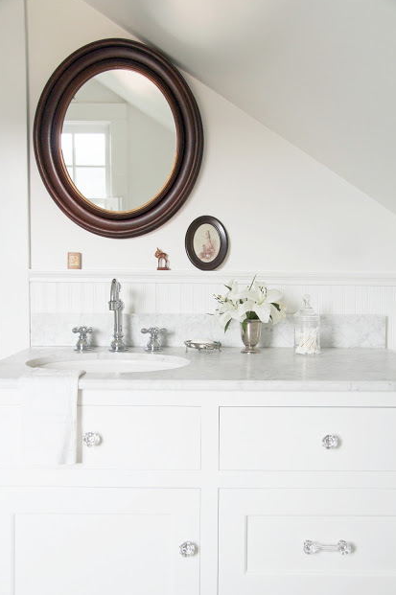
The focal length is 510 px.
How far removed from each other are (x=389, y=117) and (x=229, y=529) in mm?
1145

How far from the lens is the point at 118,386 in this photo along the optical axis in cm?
131

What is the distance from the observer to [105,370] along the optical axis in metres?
1.75

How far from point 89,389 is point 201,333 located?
693 mm

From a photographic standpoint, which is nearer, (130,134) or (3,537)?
(3,537)

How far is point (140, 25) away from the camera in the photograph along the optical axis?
1.77 metres

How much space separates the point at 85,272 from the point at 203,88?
808mm

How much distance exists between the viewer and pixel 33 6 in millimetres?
1879

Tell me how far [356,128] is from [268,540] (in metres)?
1.17

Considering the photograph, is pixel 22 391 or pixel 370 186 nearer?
pixel 22 391

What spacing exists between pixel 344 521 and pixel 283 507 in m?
0.16

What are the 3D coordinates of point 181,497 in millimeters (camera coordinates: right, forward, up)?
(-41, 1300, -509)

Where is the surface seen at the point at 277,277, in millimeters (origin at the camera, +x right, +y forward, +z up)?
(297, 1915, 75)

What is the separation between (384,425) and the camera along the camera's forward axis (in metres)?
1.30

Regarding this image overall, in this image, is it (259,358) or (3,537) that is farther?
(259,358)

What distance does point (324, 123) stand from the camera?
1.60m

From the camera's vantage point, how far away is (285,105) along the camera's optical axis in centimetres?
166

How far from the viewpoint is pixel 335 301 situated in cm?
194

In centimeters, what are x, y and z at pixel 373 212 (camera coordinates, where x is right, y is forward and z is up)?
(65, 191, 32)

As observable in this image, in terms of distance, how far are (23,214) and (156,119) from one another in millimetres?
601

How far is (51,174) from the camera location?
188 centimetres
